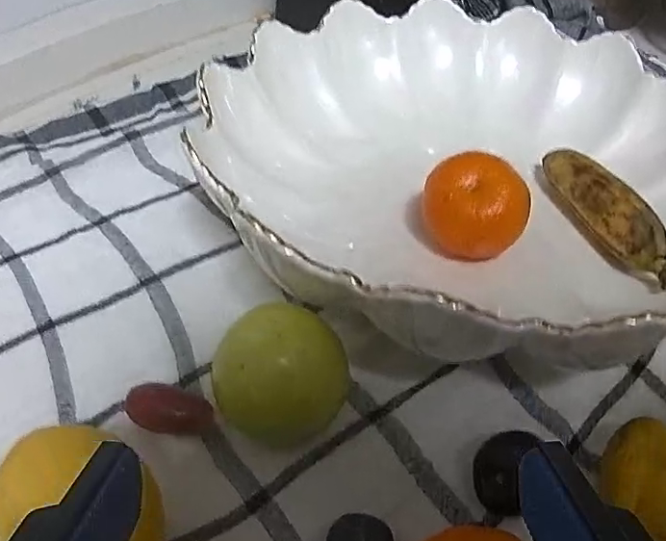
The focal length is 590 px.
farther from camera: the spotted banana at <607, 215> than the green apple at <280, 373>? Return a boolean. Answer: True
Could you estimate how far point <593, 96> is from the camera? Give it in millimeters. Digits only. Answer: 338
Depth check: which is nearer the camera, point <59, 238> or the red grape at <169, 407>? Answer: red grape at <169, 407>
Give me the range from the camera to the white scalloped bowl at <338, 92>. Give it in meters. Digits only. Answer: 0.341
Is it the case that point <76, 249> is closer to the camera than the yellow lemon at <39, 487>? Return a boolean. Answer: False
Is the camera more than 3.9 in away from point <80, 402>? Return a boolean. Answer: True
